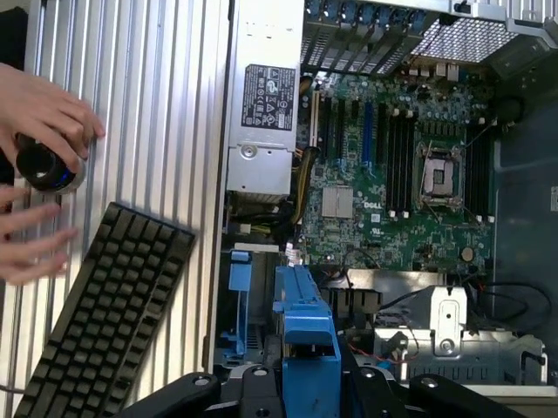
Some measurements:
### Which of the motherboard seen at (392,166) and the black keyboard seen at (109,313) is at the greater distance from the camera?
the motherboard

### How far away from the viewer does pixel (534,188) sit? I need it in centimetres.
roughly 44.8 cm

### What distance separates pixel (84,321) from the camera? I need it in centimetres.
roughly 43.5 cm

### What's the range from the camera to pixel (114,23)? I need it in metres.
roughly 0.491 m

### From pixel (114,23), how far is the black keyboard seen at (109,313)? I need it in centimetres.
roughly 40.8 cm

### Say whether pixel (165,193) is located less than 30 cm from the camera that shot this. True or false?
false

